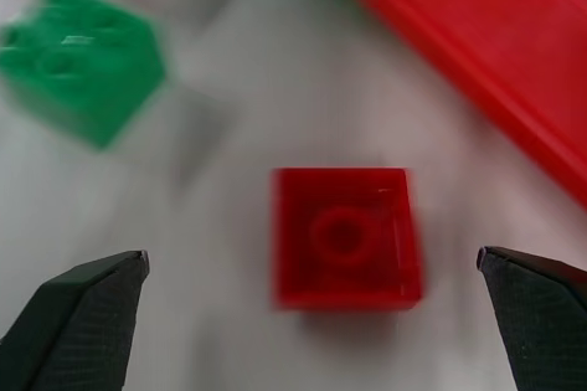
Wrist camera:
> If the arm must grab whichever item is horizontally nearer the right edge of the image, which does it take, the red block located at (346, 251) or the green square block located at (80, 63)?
The red block.
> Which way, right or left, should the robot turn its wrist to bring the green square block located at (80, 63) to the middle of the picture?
Left.
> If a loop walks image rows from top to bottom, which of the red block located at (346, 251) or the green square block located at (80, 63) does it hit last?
The red block.
